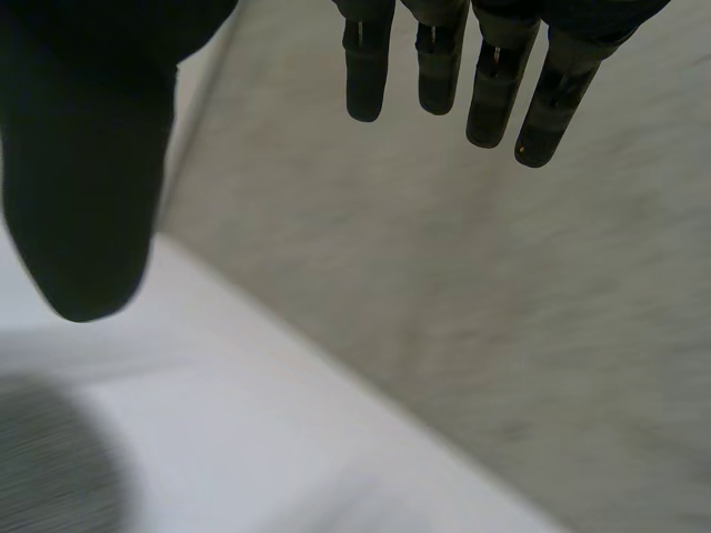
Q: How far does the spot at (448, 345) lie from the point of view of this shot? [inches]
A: Approximately 24 in
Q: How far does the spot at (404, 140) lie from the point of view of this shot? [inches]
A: Approximately 26 in
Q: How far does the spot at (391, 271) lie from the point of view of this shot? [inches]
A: Approximately 26 in
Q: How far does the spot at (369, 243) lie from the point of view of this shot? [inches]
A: Approximately 27 in
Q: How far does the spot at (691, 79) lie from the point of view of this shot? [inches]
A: Approximately 20 in
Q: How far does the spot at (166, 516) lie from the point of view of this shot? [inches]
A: Approximately 12 in
